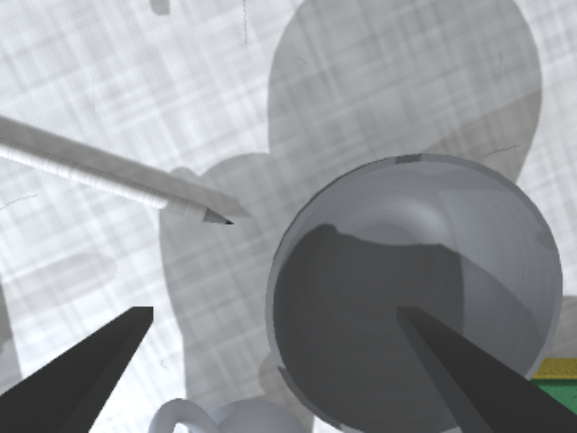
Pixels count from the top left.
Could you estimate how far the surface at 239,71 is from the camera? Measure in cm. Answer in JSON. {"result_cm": 19.4}
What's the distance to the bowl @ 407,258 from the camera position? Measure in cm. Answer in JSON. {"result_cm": 21.7}
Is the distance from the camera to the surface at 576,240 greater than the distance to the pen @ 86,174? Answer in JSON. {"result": true}
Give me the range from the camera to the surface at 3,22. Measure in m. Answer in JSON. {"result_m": 0.180}
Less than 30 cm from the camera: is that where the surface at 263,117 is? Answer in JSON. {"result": true}
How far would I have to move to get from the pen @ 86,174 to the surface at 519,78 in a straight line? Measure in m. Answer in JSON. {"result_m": 0.213}
